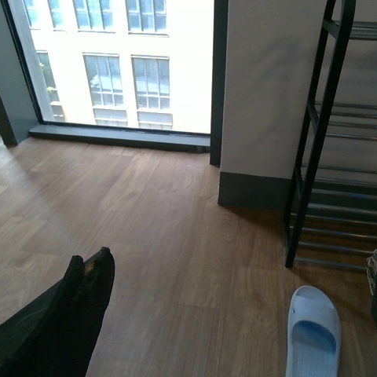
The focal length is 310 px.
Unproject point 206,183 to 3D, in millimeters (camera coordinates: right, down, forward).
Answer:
(64, -17, 1065)

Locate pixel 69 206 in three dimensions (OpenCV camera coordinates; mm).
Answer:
(-361, 54, 981)

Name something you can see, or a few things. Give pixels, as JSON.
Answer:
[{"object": "big window", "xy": [117, 63]}, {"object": "pale wall", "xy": [269, 94]}]

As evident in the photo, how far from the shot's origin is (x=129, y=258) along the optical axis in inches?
30.87

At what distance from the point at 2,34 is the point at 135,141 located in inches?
25.67

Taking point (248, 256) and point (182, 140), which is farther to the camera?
point (182, 140)

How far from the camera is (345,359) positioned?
21.92 inches

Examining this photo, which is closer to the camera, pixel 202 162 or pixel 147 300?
pixel 147 300

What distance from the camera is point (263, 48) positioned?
660 millimetres

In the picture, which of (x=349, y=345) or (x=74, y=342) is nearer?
(x=74, y=342)

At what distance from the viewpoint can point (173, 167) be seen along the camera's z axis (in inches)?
46.07

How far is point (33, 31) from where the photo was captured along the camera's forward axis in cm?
139.7

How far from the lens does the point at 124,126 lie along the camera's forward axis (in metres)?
1.491

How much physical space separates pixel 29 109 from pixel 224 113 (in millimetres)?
1045

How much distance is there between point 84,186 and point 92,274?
1.039m

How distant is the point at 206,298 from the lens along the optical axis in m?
0.681

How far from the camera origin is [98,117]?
153.8cm

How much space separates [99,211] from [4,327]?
913mm
